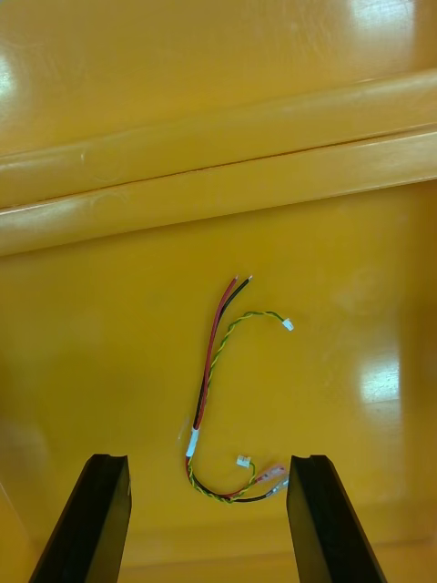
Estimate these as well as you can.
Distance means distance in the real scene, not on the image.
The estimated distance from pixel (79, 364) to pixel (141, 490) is 0.11 m.
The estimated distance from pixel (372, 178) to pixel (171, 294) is 0.12 m.
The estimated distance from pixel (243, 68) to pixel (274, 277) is 0.10 m.
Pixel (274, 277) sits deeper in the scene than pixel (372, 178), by 0.07 m.
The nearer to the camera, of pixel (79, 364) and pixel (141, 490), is pixel (79, 364).
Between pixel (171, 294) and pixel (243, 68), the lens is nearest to pixel (243, 68).
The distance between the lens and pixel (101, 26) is 0.15 m.
